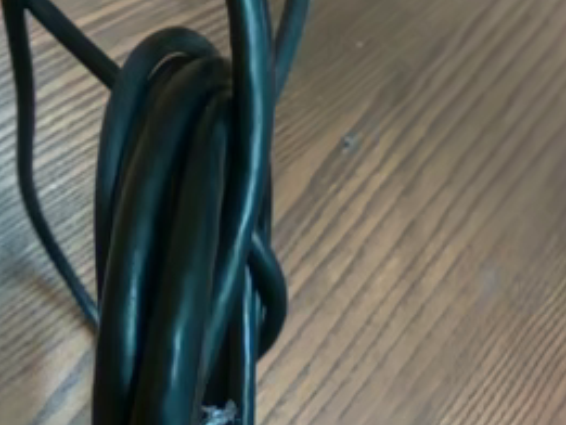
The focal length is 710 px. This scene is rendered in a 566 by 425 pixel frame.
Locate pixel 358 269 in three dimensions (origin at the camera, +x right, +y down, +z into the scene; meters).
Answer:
(0.029, 0.023, 0.293)

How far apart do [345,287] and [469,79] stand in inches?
5.16

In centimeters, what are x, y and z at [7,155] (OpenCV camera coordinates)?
(-9.4, -2.0, 23.1)

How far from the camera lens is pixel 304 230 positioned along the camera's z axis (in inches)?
11.19

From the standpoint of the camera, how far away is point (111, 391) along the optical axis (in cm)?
7.3

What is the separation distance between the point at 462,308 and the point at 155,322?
10.19 inches

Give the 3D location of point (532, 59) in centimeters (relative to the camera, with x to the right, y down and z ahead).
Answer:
(12.4, -7.8, 38.1)

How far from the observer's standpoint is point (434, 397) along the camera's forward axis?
295 mm

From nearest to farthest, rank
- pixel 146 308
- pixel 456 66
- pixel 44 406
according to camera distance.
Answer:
pixel 146 308, pixel 44 406, pixel 456 66

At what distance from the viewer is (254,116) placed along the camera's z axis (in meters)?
0.086

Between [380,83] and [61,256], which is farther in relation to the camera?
[380,83]

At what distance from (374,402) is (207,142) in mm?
216

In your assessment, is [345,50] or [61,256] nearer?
[61,256]

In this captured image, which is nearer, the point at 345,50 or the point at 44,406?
the point at 44,406

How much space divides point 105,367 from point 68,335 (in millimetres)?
164

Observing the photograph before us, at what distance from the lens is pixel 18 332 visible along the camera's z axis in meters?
0.218

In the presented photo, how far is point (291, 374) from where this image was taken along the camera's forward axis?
265 mm

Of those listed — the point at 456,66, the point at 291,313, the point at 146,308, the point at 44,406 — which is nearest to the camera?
the point at 146,308

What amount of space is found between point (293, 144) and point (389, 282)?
0.069 meters

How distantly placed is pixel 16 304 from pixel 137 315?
6.45 inches

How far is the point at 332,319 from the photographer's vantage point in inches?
11.04

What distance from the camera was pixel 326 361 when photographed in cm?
27.4

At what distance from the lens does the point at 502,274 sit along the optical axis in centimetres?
33.1
